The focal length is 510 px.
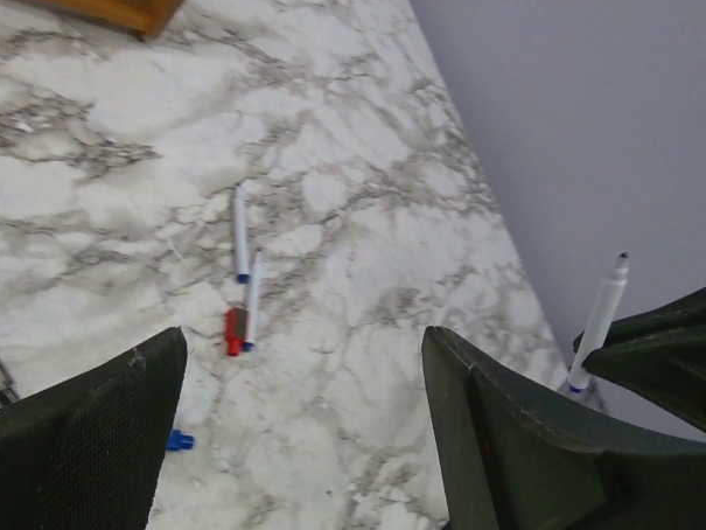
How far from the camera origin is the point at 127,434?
101 millimetres

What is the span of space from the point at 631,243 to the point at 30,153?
2.420 feet

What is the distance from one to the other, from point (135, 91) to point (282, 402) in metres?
0.261

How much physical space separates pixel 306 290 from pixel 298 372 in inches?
2.94

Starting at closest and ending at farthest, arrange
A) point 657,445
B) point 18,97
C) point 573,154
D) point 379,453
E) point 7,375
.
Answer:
point 657,445 → point 7,375 → point 18,97 → point 379,453 → point 573,154

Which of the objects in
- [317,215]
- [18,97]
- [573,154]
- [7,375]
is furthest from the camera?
[573,154]

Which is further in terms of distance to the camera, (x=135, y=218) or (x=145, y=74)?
(x=145, y=74)

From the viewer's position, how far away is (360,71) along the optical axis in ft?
2.068

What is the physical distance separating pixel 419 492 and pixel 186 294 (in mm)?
276

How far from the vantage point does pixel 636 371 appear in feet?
0.853

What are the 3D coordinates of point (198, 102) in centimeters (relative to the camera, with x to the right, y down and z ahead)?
(-13.0, -13.7, 42.1)

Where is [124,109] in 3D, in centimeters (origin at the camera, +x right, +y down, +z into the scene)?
(-16.9, -11.5, 36.5)

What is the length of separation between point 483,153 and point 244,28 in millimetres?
472

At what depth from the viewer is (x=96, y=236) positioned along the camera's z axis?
0.317 meters

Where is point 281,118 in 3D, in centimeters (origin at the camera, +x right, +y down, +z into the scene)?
(-7.0, -14.2, 49.2)

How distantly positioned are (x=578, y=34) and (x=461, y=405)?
0.773m

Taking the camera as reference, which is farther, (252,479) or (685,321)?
(252,479)

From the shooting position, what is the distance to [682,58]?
2.180ft

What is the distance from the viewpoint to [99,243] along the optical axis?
12.49 inches

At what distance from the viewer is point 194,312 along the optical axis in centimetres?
35.0

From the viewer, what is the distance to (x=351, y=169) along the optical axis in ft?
1.798

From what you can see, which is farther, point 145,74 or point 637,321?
point 145,74

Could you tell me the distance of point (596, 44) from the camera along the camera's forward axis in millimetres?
718
